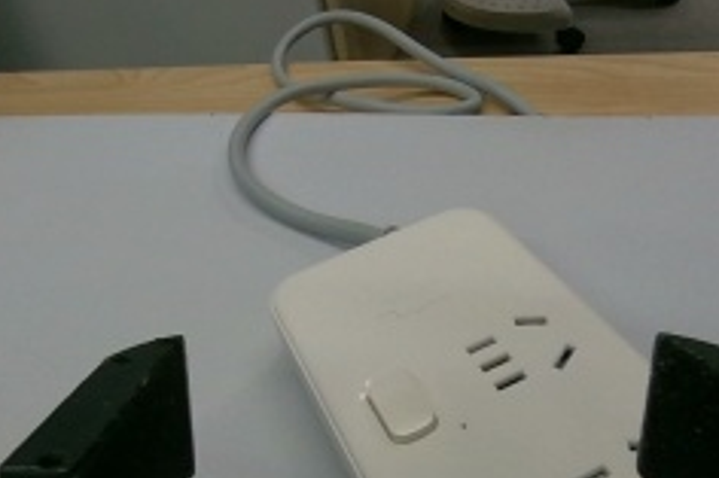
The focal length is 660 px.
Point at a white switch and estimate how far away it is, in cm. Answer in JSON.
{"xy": [397, 397], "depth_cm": 15.1}
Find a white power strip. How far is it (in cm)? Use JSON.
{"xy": [479, 382], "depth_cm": 15.2}
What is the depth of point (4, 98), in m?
0.428
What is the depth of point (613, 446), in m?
0.135
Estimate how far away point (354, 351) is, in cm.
16.5
